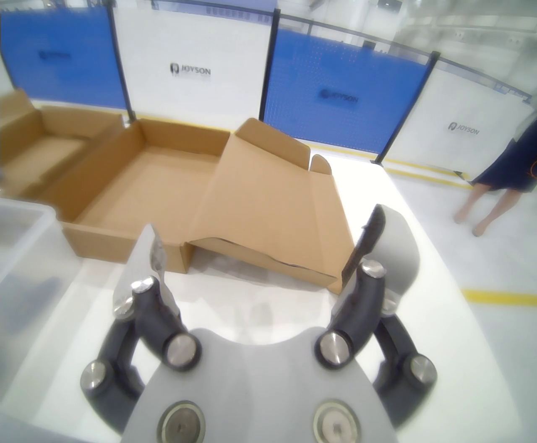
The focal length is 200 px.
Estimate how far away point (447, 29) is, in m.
1.586
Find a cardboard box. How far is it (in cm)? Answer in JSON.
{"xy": [246, 196], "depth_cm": 33.6}
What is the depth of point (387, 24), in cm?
161.8
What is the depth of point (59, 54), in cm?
187.1
